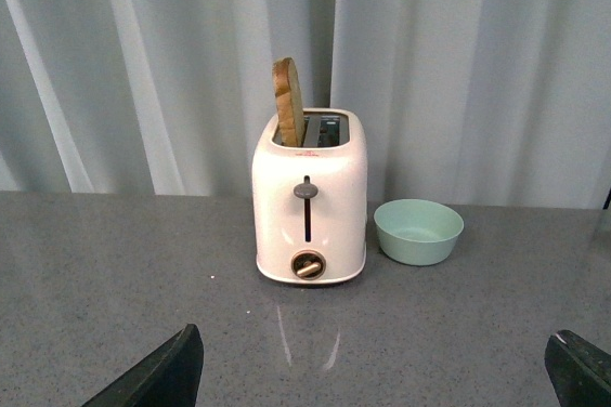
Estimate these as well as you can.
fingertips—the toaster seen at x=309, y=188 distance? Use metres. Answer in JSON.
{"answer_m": 0.339}

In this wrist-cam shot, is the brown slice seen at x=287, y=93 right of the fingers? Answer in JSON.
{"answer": false}

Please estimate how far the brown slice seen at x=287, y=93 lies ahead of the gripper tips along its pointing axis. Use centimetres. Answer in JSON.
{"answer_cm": 42.4}

